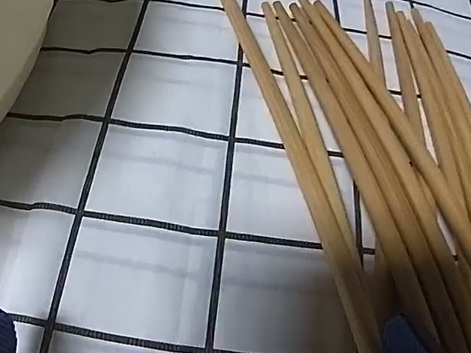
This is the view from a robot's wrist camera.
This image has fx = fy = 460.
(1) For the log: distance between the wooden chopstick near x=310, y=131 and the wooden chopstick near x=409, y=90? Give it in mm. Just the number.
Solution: 59
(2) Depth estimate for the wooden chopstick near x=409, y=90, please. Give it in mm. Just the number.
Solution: 189
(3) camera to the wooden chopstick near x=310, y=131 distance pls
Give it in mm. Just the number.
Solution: 171
